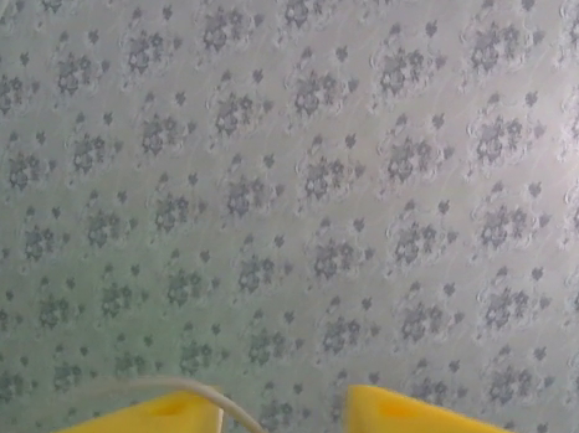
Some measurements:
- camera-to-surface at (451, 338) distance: 52 cm
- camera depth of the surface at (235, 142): 52 cm
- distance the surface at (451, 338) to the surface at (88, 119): 46 cm
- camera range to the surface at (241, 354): 56 cm
